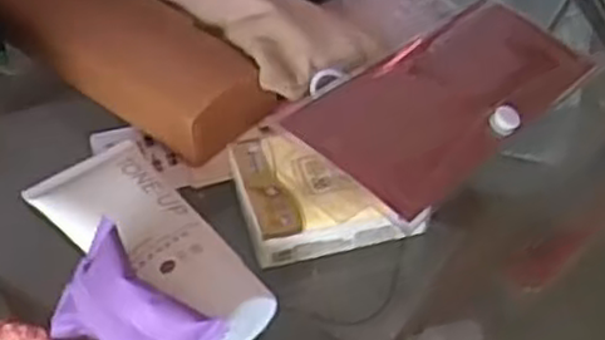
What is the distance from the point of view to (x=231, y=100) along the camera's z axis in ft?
1.300

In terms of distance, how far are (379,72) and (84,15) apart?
14.2 cm

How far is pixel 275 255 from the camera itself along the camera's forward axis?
1.207 feet

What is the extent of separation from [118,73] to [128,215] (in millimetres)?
79

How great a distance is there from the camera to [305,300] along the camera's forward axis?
2.145ft

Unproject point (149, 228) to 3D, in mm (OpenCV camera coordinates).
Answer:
(-61, 24, 356)

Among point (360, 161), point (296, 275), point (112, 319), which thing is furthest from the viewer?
point (296, 275)

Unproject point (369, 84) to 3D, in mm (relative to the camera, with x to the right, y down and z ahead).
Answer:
(31, -40, 409)

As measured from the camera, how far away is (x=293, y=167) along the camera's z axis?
375 mm

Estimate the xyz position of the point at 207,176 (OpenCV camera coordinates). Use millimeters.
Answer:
(-43, 3, 402)

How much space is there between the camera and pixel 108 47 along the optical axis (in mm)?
413

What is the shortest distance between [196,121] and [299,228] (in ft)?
0.228

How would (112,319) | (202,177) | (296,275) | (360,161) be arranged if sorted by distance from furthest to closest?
(296,275), (202,177), (360,161), (112,319)

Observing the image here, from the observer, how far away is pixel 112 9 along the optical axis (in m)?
0.434

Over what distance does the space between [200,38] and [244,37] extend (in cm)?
2.1

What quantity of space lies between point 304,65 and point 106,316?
0.527 ft

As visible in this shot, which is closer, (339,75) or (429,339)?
(339,75)

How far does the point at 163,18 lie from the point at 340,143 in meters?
0.119

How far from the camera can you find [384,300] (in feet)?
2.128

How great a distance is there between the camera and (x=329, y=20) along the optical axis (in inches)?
17.02

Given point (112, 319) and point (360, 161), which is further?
point (360, 161)

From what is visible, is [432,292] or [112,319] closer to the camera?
[112,319]

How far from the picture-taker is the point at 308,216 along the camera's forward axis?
1.177 feet
